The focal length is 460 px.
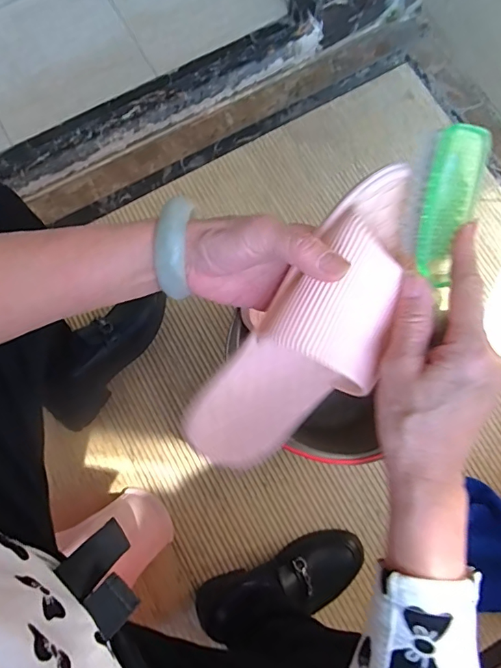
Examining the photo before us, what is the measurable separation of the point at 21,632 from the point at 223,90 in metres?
0.859

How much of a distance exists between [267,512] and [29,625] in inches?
20.20

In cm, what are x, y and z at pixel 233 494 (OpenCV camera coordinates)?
(-2.7, 25.1, 71.8)

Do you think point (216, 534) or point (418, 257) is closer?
point (418, 257)

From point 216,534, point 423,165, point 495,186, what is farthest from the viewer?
point 495,186

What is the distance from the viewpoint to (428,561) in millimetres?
240

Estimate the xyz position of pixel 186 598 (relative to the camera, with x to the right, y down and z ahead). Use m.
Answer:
(-0.095, 0.392, 0.683)

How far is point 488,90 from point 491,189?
0.199 m

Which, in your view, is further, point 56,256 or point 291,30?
point 291,30

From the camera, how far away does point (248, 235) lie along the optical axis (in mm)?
278

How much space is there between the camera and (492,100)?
844 millimetres

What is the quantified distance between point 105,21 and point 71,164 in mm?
314

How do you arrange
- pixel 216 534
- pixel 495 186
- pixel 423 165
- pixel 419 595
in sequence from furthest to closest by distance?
pixel 495 186, pixel 216 534, pixel 423 165, pixel 419 595

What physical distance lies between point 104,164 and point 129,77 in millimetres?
177

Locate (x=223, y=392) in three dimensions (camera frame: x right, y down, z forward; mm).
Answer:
(-21, 45, 352)

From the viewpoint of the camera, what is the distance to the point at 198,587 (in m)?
0.687

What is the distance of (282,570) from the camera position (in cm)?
63.1

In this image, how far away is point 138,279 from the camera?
12.05 inches

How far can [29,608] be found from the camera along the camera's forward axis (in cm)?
25.4

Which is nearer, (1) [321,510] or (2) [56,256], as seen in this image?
(2) [56,256]

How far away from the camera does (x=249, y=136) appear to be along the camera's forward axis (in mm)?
860

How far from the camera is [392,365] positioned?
10.47 inches

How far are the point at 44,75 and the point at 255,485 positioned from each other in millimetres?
847
